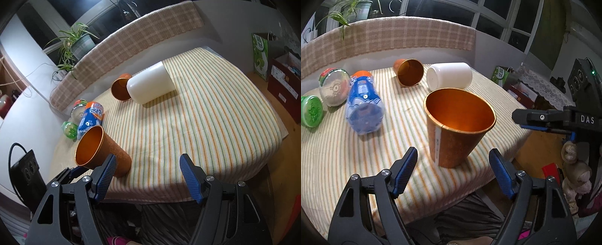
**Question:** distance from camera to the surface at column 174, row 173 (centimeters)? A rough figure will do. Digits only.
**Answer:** 15

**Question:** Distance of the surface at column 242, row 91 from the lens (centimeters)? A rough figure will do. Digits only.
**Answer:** 16

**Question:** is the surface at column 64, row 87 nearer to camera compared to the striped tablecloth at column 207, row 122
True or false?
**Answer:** false

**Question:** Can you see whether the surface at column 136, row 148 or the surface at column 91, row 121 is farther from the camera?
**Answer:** surface at column 91, row 121

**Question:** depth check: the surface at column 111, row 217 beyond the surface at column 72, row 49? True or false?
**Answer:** false

